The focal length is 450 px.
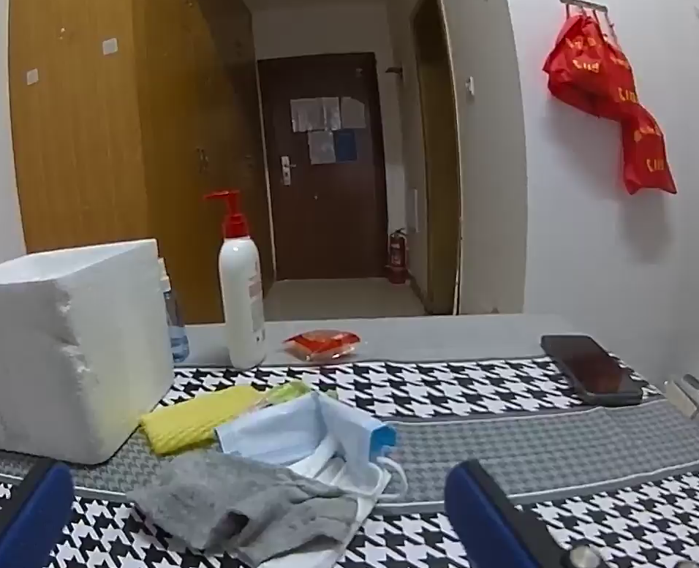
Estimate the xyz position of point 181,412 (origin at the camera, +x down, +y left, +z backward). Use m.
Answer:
(0.113, 0.146, -0.364)

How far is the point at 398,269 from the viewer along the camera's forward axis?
388.8cm

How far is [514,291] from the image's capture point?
4.983 ft

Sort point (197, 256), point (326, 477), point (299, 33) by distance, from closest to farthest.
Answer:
point (326, 477)
point (197, 256)
point (299, 33)

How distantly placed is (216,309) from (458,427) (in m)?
2.014

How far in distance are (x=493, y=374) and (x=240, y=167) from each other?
9.052ft

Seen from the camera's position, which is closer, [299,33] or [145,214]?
[145,214]

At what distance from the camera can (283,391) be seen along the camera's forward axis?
37.0cm

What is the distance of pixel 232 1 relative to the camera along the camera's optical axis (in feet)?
9.200

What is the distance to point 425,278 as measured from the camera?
3.185 m

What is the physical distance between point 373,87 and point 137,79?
276.0 cm

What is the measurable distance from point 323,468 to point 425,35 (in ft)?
9.549

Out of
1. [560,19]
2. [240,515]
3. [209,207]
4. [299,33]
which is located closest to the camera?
[240,515]

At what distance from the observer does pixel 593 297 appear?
1.416 meters

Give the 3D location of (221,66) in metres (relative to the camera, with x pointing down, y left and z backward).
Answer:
(-1.381, 0.730, -2.491)

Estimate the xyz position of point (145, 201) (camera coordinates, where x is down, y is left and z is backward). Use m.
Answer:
(-0.304, 0.698, -1.431)

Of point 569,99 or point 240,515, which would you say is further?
point 569,99

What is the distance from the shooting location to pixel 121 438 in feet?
1.083

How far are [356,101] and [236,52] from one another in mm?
1198

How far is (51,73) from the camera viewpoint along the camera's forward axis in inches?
50.73

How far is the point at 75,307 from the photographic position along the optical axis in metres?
0.278

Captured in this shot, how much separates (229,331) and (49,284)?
0.239m

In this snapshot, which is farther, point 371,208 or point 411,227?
point 371,208
